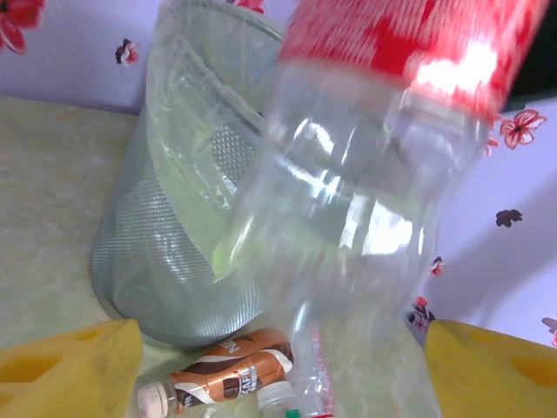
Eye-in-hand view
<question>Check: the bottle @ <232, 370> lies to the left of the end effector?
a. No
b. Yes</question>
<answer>b</answer>
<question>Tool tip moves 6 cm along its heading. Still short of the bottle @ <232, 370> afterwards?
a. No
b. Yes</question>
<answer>b</answer>
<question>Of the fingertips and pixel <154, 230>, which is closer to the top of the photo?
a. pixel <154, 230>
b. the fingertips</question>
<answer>a</answer>
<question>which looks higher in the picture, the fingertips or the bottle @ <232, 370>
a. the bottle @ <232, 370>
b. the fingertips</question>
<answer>b</answer>
